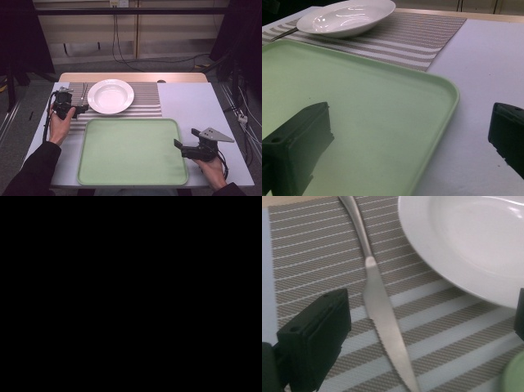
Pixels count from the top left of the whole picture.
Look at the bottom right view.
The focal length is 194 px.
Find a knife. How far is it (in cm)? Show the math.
Position in the image: (377, 295)
Endpoints: (363, 297), (385, 290)
Apparent span = √((385 - 363)² + (297 - 290)²) = 23 px
Real span ≈ 1.9 cm
Distance = focal length × real span / apparent span = 194 × 1.9 / 23 = 16.0 cm
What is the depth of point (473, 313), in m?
0.165
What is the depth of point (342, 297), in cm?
8.5
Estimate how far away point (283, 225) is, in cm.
20.1
